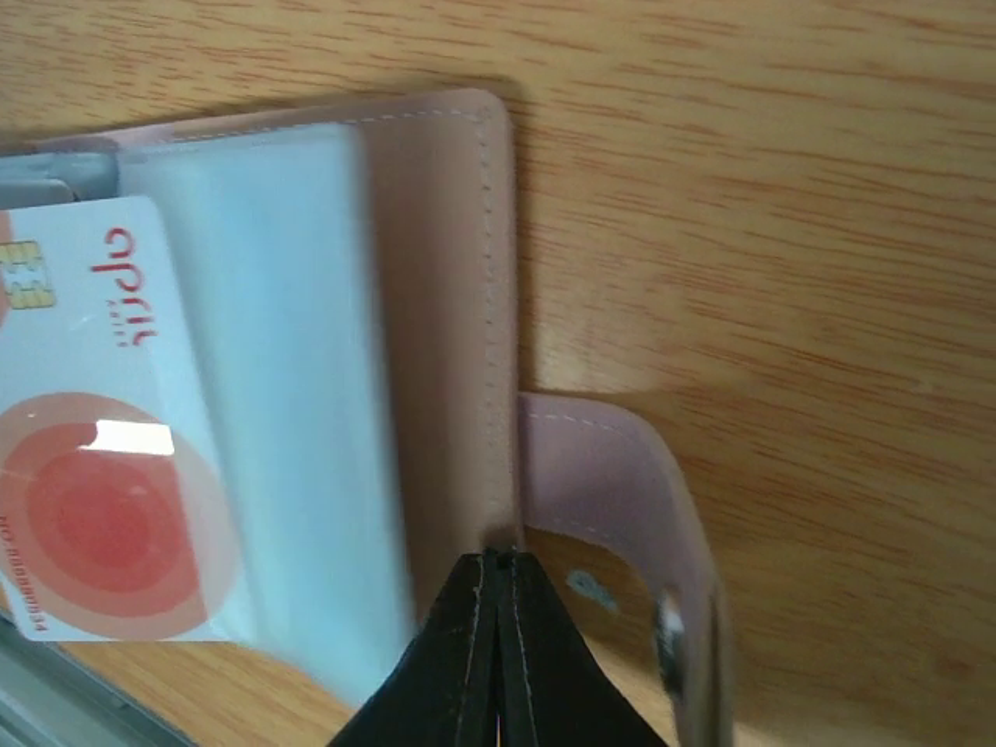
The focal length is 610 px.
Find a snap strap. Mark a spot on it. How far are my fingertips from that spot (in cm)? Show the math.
Where the fingertips would meet: at (497, 586), depth: about 9.5 cm
Snap strap: at (623, 498), depth: about 8.6 cm
Ahead = object depth - fingertip depth = 8.6 - 9.5 = -0.9 cm
Right of the fingertips: about 1.8 cm
Down from the fingertips: about -1.6 cm
Straight-line distance = sqrt(ahead^2 + right^2 + down^2) = sqrt((-0.9)^2 + 1.8^2 + (-1.6)^2) = 2.6 cm
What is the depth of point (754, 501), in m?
0.080
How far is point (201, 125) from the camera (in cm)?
10.1
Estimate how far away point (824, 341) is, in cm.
7.1
